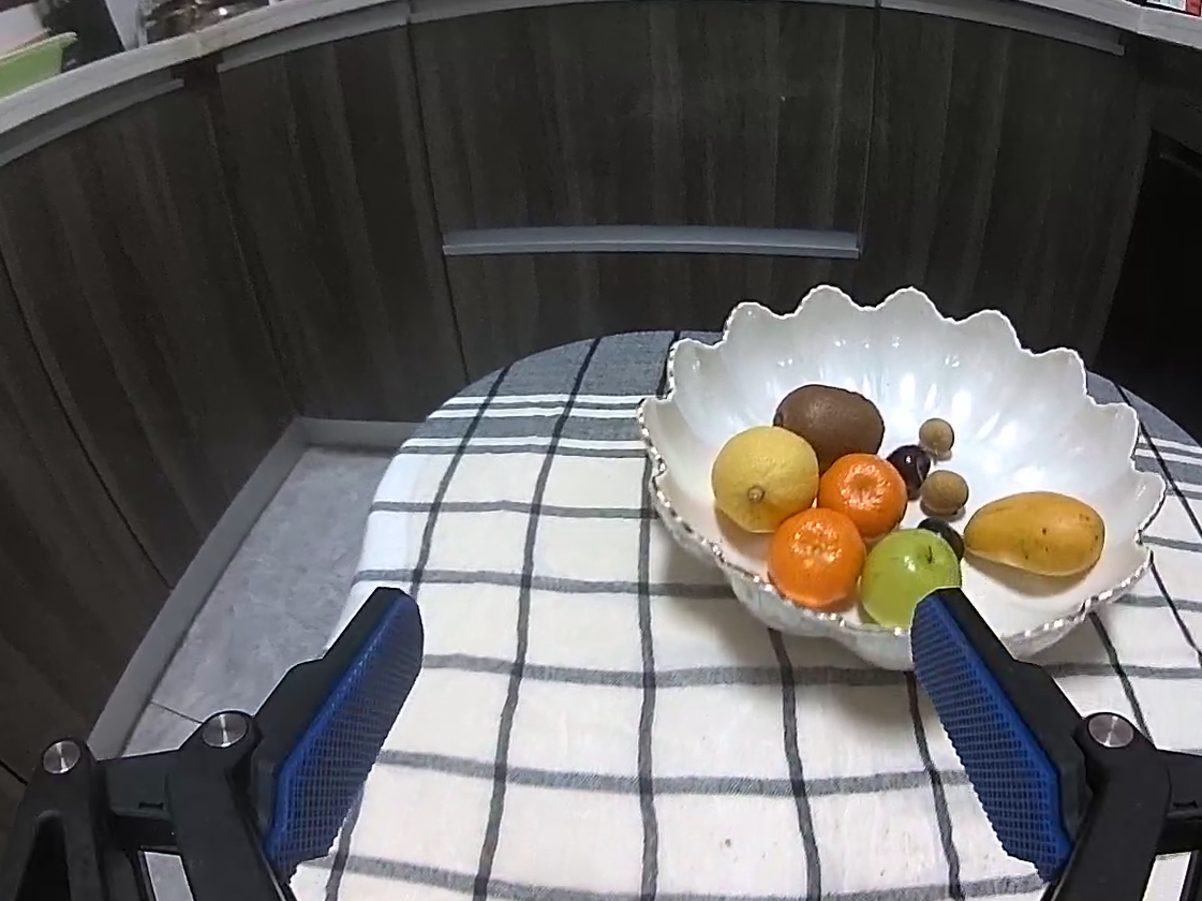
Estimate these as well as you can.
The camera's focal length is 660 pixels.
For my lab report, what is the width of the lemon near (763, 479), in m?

Around 0.056 metres

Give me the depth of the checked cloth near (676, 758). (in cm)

Around 25.0 centimetres

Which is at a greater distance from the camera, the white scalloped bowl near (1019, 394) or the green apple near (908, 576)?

The white scalloped bowl

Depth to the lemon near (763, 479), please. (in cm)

Around 30.4 centimetres

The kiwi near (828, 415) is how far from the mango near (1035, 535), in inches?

Around 5.0 inches

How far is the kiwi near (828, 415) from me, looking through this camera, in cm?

Around 34.9 centimetres

